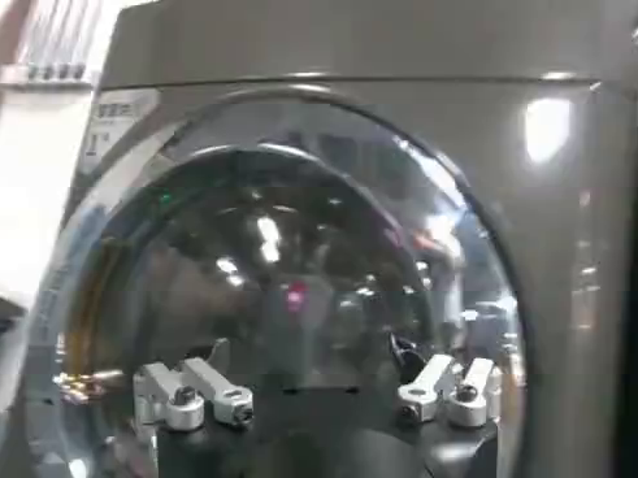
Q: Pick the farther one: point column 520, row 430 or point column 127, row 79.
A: Point column 127, row 79.
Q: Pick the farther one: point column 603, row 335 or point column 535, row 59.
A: Point column 535, row 59.
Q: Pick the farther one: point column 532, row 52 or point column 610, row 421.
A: Point column 532, row 52.
